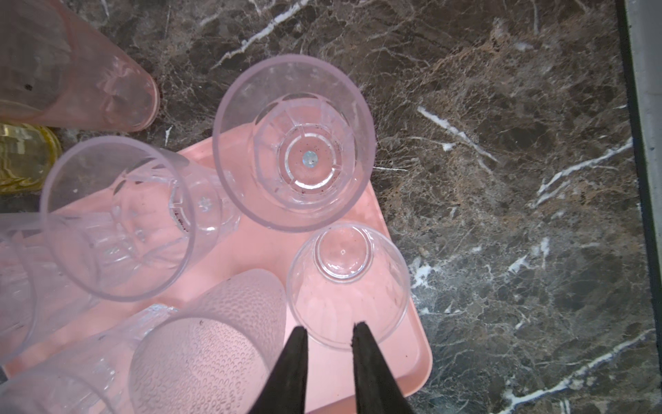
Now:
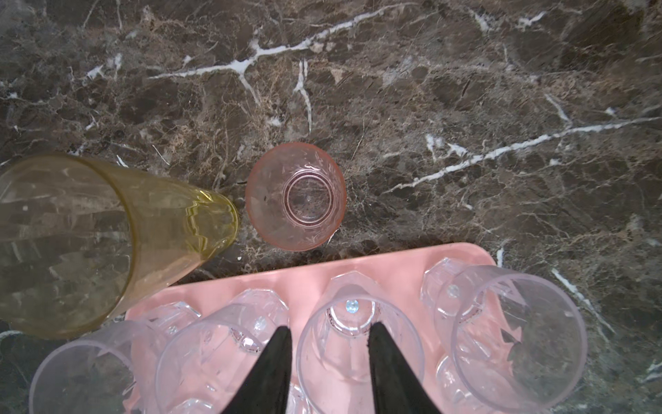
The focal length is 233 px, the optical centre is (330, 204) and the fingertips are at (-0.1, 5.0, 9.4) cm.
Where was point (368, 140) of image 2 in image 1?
[178, 9]
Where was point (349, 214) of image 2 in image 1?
[180, 105]
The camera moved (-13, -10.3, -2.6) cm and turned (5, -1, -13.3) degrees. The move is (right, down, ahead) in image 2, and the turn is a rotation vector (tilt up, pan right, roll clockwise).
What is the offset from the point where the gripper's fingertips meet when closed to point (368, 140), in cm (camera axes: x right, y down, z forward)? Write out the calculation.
In image 1: (178, 9)
Lens distortion: small
Without the rotation = (178, 9) rotated by (-5, 1, 13.3) degrees = (237, 17)
Shift in x = 237 − 368 = -131 px
Pixels from centre = 237 − 330 = -93 px
Depth = (focal length × move right − pixels from centre × move ahead) / shift = (233 × (-13) − (-93) × (-2.6)) / (-131) = (-3029 − 241.8) / (-131) = -3270.8 / (-131) = 25.0 cm
Right of the camera ≈ 4.0 cm
Down from the camera ≈ -6.4 cm
Offset = (right, down, depth) − fingertips = (4.0, -6.4, 25.0) − (-0.1, 5.0, 9.4) = (4.1, -11.4, 15.6) cm
Between the fingers? no
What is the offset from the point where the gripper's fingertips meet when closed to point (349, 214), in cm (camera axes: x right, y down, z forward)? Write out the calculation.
In image 1: (180, 105)
Lens distortion: small
Without the rotation = (180, 105) rotated by (-5, 1, 13.3) degrees = (214, 99)
Shift in x = 214 − 349 = -135 px
Pixels from centre = 214 − 330 = -116 px
Depth = (focal length × move right − pixels from centre × move ahead) / shift = (233 × (-13) − (-116) × (-2.6)) / (-135) = (-3029 − 301.6) / (-135) = -3330.6 / (-135) = 24.7 cm
Right of the camera = (x − centre x) × depth / focal length = (349 − 330) × 24.7 / 233 = 2.0 cm
Down from the camera = (y − centre y) × depth / focal length = (214 − 204) × 24.7 / 233 = 1.1 cm
Offset = (right, down, depth) − fingertips = (2.0, 1.1, 24.7) − (-0.1, 5.0, 9.4) = (2.1, -3.9, 15.3) cm
Between the fingers? no
